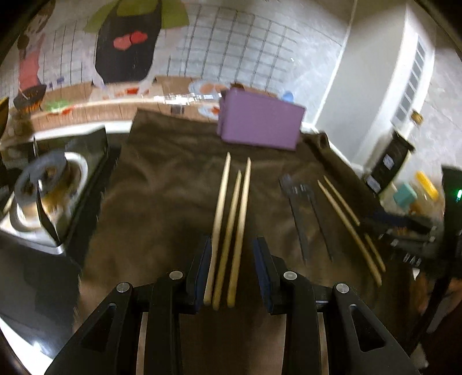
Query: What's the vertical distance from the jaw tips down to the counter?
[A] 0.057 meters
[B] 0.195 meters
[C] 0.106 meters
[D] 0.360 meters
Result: [A] 0.057 meters
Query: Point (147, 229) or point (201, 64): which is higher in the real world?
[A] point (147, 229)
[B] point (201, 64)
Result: [B] point (201, 64)
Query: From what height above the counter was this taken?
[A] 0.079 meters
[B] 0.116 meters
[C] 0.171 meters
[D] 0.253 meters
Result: [C] 0.171 meters
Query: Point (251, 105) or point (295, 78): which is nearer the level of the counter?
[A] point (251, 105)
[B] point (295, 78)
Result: [A] point (251, 105)
